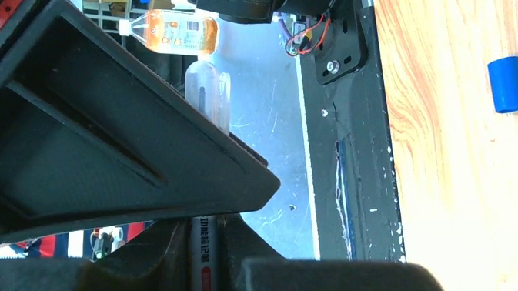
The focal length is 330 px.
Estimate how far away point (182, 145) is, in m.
0.094
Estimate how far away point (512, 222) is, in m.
0.203
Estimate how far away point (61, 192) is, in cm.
9.2
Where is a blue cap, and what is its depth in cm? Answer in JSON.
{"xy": [505, 68], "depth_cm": 19.4}
